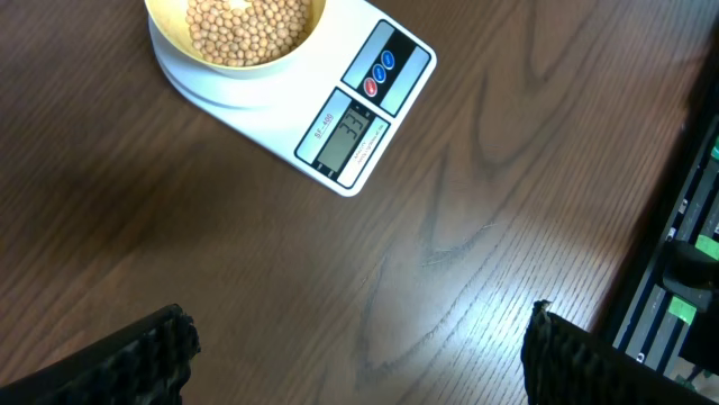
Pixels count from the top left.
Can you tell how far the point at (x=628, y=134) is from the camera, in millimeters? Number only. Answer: 350
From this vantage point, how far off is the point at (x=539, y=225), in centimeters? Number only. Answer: 33.2
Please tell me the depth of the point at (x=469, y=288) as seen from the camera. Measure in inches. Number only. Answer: 12.6
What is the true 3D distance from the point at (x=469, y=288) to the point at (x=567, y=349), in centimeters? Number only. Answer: 24.5
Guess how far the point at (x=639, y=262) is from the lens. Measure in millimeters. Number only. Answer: 326
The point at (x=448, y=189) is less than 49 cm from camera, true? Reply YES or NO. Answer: YES
